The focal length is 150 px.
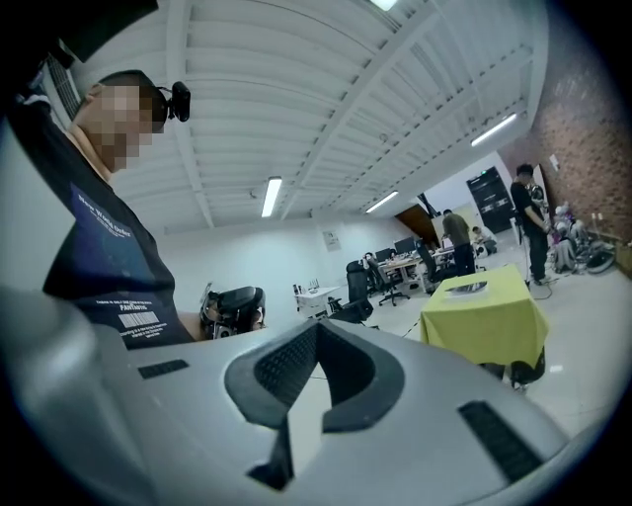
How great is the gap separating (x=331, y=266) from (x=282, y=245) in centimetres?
139.2

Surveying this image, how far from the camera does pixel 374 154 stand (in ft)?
8.185

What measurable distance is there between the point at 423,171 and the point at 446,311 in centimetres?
416.5

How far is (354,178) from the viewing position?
318.2 centimetres

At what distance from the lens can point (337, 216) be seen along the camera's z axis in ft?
14.976

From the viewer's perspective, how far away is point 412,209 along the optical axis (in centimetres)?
564.6

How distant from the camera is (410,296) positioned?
292.6 cm

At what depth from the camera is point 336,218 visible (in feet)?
14.867

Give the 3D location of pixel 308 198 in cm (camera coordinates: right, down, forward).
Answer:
(-25.4, -124.0, 360.4)

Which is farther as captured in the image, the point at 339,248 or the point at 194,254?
the point at 339,248

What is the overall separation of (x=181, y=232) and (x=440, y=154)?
644.1 cm

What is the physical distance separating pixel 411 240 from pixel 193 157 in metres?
4.647

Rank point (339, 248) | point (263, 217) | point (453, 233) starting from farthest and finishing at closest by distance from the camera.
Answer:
point (339, 248), point (263, 217), point (453, 233)

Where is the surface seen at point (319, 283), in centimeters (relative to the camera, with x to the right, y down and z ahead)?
(1.8, 90.7, 374.6)

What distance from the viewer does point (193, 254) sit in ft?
8.809

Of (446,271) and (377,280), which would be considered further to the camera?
(377,280)

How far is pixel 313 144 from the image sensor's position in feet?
6.494

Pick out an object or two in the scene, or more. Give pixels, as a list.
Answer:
- table (483, 321)
